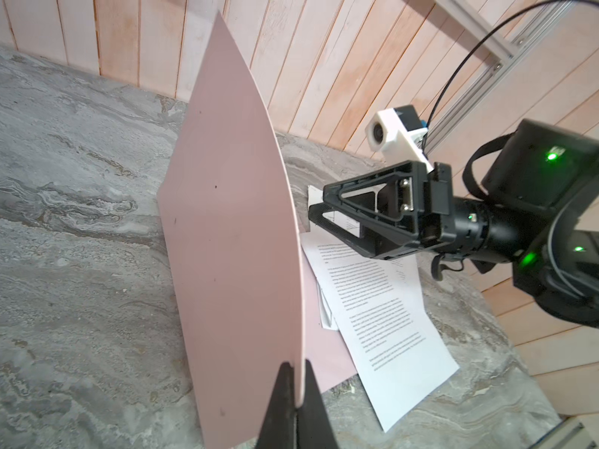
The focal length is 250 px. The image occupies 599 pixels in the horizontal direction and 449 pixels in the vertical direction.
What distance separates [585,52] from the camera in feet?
1.948

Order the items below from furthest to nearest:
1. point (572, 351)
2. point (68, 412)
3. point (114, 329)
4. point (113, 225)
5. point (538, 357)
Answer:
point (538, 357) > point (572, 351) > point (113, 225) > point (114, 329) > point (68, 412)

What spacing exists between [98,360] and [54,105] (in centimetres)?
38.4

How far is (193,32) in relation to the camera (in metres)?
0.502

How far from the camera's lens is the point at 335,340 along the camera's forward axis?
374 mm

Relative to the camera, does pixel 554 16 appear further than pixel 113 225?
Yes

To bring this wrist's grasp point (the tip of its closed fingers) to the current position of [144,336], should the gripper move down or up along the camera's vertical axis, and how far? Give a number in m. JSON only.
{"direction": "down", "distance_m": 0.061}

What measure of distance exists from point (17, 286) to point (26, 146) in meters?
0.197

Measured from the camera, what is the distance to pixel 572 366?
550 millimetres

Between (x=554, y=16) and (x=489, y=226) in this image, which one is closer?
(x=489, y=226)

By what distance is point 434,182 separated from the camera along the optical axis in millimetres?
209

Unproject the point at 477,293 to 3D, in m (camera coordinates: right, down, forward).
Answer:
(0.456, 0.166, 0.650)

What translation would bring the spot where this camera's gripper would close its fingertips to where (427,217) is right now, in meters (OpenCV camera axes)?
(0.107, -0.058, 0.115)

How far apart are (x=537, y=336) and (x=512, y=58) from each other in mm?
657

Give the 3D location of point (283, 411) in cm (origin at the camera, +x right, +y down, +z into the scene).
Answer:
(-0.4, 4.8, 6.8)

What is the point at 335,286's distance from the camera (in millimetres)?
437

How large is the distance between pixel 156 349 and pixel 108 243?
0.461 feet

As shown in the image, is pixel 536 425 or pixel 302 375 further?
pixel 536 425

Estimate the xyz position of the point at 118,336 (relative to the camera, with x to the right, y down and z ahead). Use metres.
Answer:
(-0.192, 0.111, 0.259)

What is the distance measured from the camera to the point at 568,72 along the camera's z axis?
61.5cm

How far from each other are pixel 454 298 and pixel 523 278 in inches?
15.65

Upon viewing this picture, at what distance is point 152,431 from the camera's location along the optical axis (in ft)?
0.750

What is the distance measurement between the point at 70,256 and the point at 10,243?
0.178 ft

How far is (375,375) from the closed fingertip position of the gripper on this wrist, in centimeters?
34.0

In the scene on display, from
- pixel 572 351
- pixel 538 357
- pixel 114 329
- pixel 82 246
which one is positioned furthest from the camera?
pixel 538 357

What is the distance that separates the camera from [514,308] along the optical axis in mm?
649

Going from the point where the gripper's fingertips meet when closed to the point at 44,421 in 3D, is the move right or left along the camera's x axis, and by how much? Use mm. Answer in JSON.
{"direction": "left", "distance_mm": 213}
